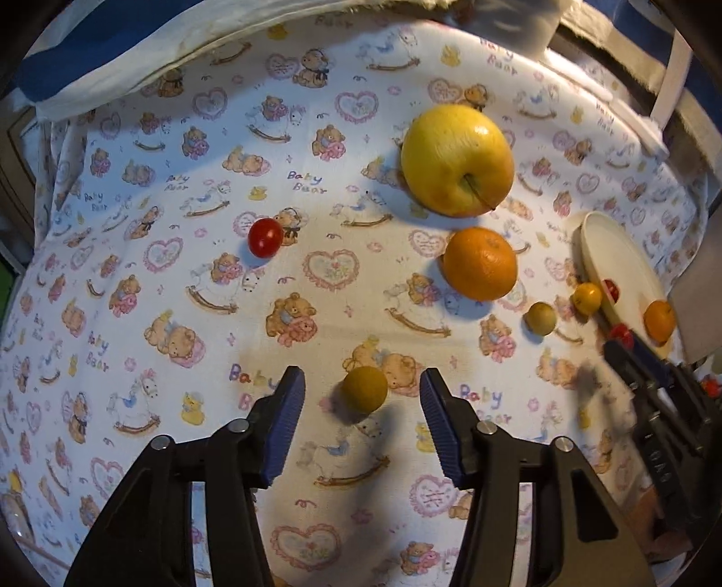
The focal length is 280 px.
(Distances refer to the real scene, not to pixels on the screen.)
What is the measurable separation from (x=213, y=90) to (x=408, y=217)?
207mm

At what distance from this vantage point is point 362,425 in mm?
136

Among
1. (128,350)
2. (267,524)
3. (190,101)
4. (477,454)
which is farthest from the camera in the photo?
(190,101)

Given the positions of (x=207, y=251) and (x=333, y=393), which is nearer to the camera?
(x=333, y=393)

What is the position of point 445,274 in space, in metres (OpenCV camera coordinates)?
(0.060, -0.019, 0.187)

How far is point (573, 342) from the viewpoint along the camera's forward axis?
0.175 m

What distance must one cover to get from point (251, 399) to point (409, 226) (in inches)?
6.37

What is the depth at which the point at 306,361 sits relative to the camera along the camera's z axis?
0.486 ft

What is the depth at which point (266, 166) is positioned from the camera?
219mm

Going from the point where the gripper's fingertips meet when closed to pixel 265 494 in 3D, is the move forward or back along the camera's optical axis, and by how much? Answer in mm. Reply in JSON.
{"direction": "back", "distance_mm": 19}

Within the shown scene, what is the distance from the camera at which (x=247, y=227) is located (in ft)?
0.614

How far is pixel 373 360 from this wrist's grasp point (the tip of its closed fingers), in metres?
0.024

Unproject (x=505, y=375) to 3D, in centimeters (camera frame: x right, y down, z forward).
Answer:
(9.4, 4.7, 15.7)

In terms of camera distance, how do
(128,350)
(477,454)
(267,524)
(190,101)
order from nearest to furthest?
1. (477,454)
2. (267,524)
3. (128,350)
4. (190,101)

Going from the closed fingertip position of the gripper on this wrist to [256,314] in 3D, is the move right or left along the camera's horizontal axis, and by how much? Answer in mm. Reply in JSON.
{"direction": "left", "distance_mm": 61}

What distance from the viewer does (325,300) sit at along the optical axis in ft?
0.549

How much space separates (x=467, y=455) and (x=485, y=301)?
0.137 m

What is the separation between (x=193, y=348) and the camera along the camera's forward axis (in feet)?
0.466

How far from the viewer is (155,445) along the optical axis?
5.8 cm

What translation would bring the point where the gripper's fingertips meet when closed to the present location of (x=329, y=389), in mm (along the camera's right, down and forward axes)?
(-16, 12, 12)

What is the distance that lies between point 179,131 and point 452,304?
0.932ft

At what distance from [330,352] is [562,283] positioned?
21.0 cm

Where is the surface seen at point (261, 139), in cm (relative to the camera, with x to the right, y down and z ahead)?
(-8.8, -14.7, 20.9)

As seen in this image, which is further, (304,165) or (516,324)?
(304,165)

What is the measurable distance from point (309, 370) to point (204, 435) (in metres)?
0.071

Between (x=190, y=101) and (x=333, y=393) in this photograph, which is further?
(x=190, y=101)

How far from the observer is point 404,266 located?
18.6 centimetres
